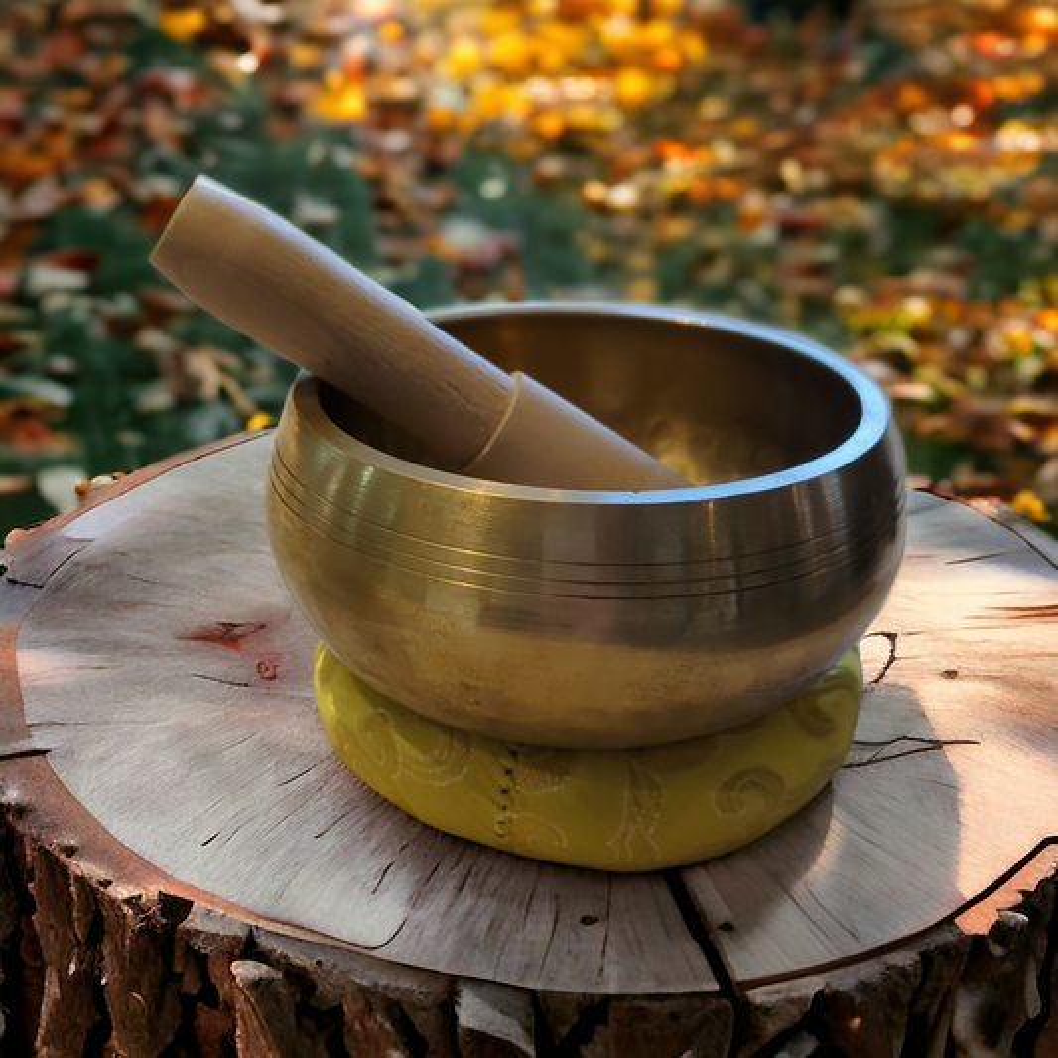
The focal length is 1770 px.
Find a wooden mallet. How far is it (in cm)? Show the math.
Pixel: (386, 352)
Edge pixels: (171, 225), (683, 487)
Size in the image = √((683 - 171)² + (487 - 225)²) = 575 px
Physical size ≈ 12.3 cm
Distance from the camera = focal length × physical size / size in the image = 1770 × 12.3 / 575 = 37.9 cm
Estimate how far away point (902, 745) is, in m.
0.404
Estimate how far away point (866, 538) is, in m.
0.356
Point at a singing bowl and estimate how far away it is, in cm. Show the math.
Pixel: (600, 560)
Edge pixels: (284, 572), (904, 495)
Size in the image = √((904 - 284)² + (572 - 495)²) = 625 px
Physical size ≈ 12.2 cm
Distance from the camera = focal length × physical size / size in the image = 1770 × 12.2 / 625 = 34.6 cm
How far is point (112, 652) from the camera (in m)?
0.420
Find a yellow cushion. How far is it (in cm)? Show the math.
Pixel: (594, 781)
Edge pixels: (344, 761), (828, 781)
Size in the image = √((828 - 344)² + (781 - 761)²) = 484 px
Physical size ≈ 10.1 cm
Distance from the camera = focal length × physical size / size in the image = 1770 × 10.1 / 484 = 36.9 cm
